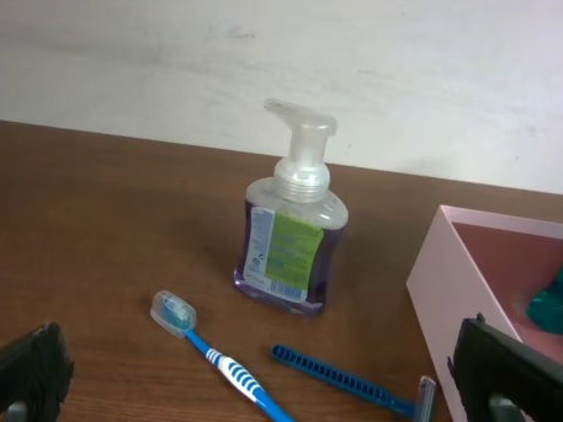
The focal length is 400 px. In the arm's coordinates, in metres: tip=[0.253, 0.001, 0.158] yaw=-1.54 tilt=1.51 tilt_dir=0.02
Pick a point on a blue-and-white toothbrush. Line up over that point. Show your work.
Blue-and-white toothbrush: pixel (174, 316)
Going straight down, the gripper lands: below the picture
Gap right in the picture ≈ -0.046 m
Gap up in the picture ≈ 0.151 m
Picture right, in the arm's axes = (cos(yaw), sin(yaw)) = (cos(-1.54), sin(-1.54)) = (0.031, -1.000)
Picture up, in the arm's axes = (-sin(yaw), cos(yaw)) = (1.000, 0.031)
Move = gap right * picture right + gap up * picture up = -0.046 * (0.031, -1.000) + 0.151 * (1.000, 0.031) = (0.150, 0.051) m
Goal = tip + move = (0.253, 0.001) + (0.150, 0.051) = (0.403, 0.052) m
Distance to move = sqrt(0.150^2 + 0.051^2) = 0.158 m
Lined up before the move (within 0.02 m)? 0.158 >= 0.02, so no
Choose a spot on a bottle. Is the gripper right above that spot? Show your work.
Bottle: pixel (297, 214)
Going straight down, the gripper lands: below the picture
Gap right in the picture ≈ 0.035 m
Gap up in the picture ≈ 0.182 m
Picture right, in the arm's axes = (cos(yaw), sin(yaw)) = (cos(-1.54), sin(-1.54)) = (0.031, -1.000)
Picture up, in the arm's axes = (-sin(yaw), cos(yaw)) = (1.000, 0.031)
Move = gap right * picture right + gap up * picture up = 0.035 * (0.031, -1.000) + 0.182 * (1.000, 0.031) = (0.183, -0.029) m
Goal = tip + move = (0.253, 0.001) + (0.183, -0.029) = (0.436, -0.028) m
Distance to move = sqrt(0.183^2 + (-0.029)^2) = 0.185 m
Lined up (within 0.02 m)? 0.185 >= 0.02, so no
